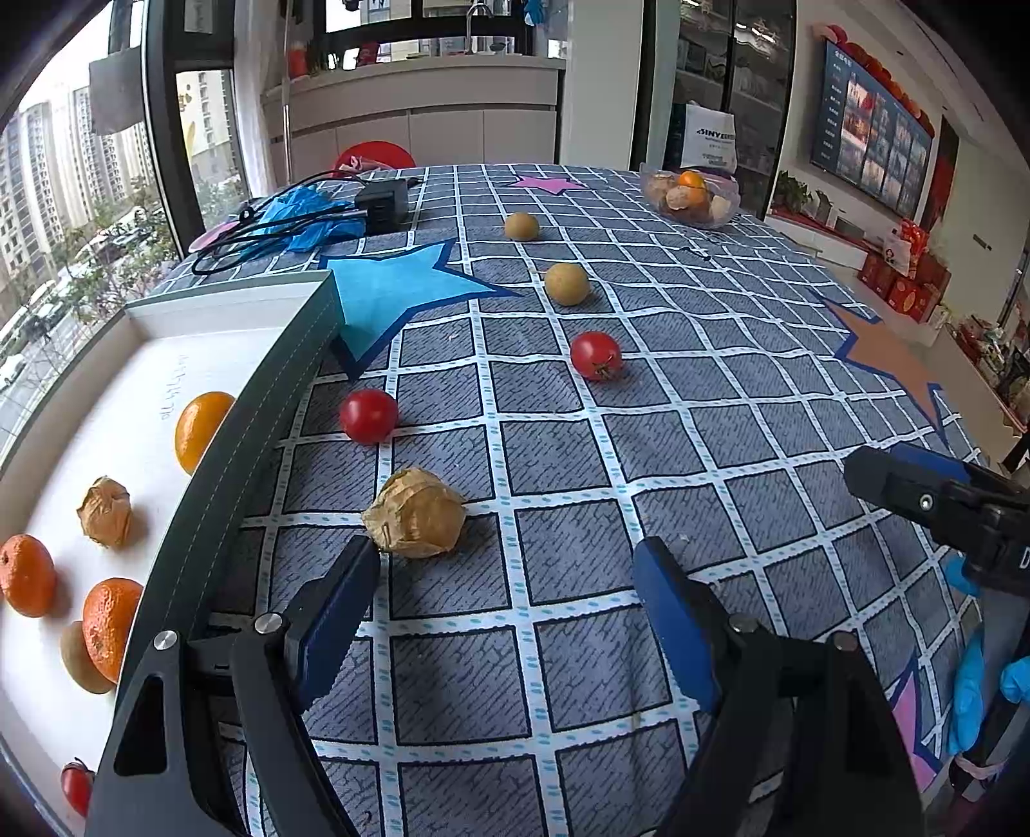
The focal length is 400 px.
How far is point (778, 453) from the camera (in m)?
0.15
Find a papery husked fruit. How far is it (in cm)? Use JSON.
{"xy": [415, 513], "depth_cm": 10.8}
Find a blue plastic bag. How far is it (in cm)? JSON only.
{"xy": [306, 233], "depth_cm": 27.4}
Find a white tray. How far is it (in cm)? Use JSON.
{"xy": [212, 310], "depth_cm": 19.4}
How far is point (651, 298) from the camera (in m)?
0.23
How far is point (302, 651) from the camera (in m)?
0.06
